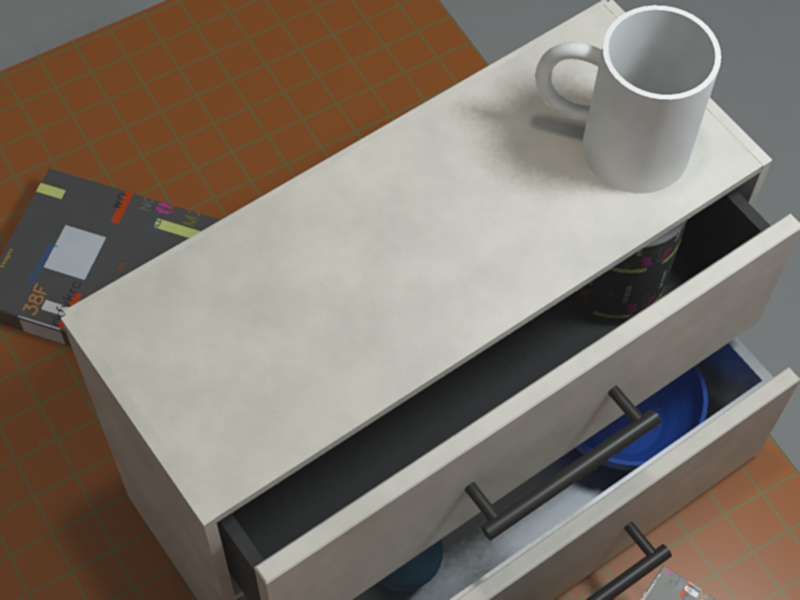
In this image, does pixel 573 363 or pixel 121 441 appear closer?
pixel 573 363

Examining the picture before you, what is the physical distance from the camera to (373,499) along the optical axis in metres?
0.854

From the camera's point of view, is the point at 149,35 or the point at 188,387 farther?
the point at 149,35

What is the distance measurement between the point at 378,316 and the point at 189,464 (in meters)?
0.142

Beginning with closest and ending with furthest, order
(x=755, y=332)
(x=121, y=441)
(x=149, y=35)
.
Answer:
(x=121, y=441)
(x=149, y=35)
(x=755, y=332)

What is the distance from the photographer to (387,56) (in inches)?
53.18

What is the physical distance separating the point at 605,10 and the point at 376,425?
317mm

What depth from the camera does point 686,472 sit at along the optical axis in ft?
3.446

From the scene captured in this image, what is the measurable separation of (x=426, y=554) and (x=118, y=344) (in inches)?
11.65

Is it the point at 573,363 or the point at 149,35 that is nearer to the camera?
the point at 573,363

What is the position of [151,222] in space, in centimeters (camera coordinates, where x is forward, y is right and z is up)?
(123.3, -20.2, 6.3)

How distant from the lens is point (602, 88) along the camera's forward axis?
2.919ft

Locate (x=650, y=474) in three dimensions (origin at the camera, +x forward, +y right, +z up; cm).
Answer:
(101.4, 16.7, -11.7)

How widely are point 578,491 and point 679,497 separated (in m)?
0.079

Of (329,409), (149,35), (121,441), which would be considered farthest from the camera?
(149,35)

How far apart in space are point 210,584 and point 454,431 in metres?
0.188

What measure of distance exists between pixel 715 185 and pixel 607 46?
13.0 cm

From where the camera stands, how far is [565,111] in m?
0.943

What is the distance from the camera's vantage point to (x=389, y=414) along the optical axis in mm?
1018

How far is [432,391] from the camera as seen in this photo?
1027 mm

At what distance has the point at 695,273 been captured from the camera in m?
1.075

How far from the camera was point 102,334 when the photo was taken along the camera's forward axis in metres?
0.892

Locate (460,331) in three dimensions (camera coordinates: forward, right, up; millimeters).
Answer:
(897, 36, -19)
